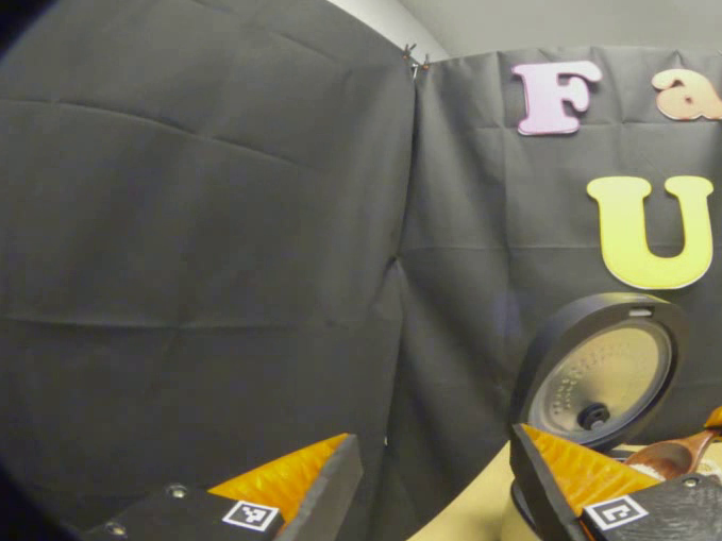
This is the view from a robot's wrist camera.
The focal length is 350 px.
depth to pixel (409, 268) (cm)	97
pixel (592, 35) camera distance (cm)	178
camera-to-pixel (155, 341) distance (cm)	51
distance camera to pixel (657, 195) (cm)	60
front-most of pixel (405, 139), pixel (288, 360)	pixel (288, 360)
pixel (645, 255) distance from viewpoint (cm)	60
